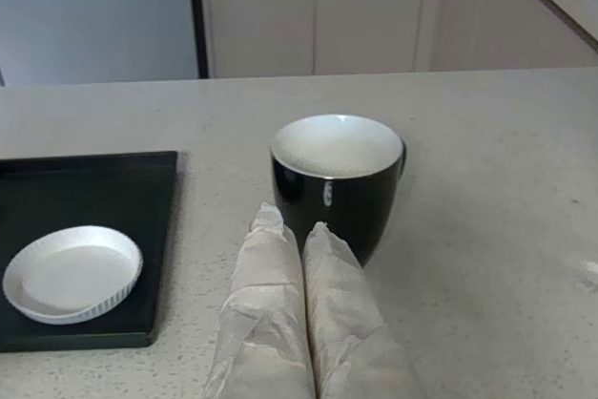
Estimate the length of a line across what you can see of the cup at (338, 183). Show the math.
Physical size ≈ 8.2 cm
Endpoints: (272, 167), (394, 198)
Size in pixels = √((394 - 272)² + (198 - 167)²) = 126 px
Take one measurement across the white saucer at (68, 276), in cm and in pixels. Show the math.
Physical size ≈ 10.1 cm
Endpoints: (6, 297), (140, 253)
Size in pixels = √((140 - 6)² + (297 - 253)²) = 141 px
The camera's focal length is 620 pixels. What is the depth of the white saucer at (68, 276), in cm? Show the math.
Depth = focal length · physical size / size in pixels = 620 · 10.1 / 141 = 44.4 cm
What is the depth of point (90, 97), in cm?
70.8
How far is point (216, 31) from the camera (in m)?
1.88
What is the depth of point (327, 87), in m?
0.70
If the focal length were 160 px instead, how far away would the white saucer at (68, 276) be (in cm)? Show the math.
Depth = focal length · physical size / size in pixels = 160 · 10.1 / 141 = 11.5 cm
